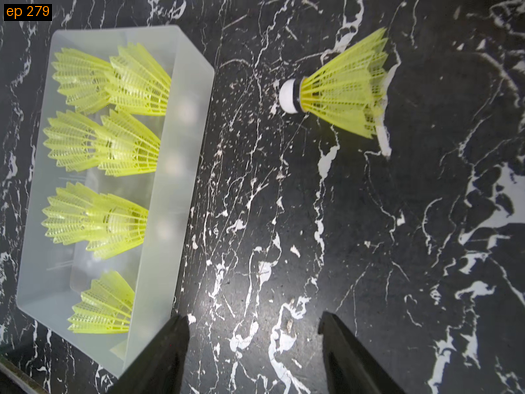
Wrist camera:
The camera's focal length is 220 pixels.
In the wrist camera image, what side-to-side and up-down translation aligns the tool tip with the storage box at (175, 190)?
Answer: left: 3.1 in, up: 0.0 in
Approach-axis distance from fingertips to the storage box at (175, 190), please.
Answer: roughly 5.1 in
